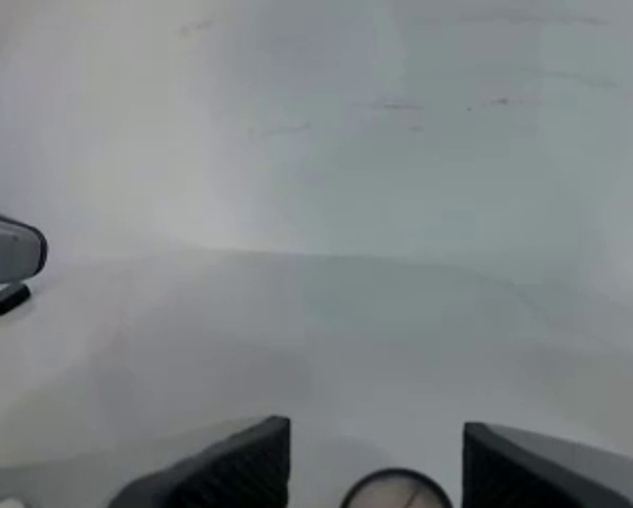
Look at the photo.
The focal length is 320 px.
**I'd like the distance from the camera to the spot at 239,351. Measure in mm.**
about 260 mm

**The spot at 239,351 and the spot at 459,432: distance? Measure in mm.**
about 179 mm

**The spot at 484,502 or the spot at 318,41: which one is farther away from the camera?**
the spot at 318,41

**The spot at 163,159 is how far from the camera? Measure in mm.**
about 484 mm

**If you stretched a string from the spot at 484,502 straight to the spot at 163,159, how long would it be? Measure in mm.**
about 551 mm

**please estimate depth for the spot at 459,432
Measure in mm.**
about 153 mm

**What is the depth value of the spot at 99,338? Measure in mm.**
about 305 mm

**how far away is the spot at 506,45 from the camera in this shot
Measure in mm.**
about 241 mm

